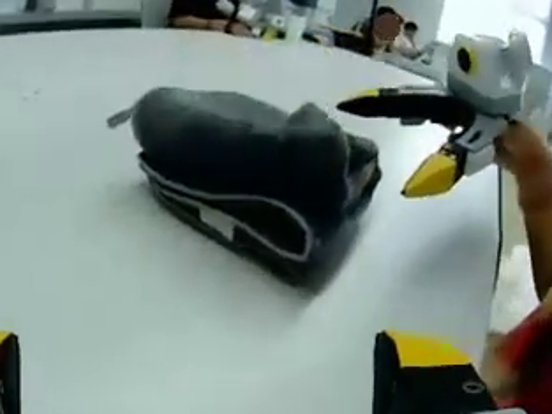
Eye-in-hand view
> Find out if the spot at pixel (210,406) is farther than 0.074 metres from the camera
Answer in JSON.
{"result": true}
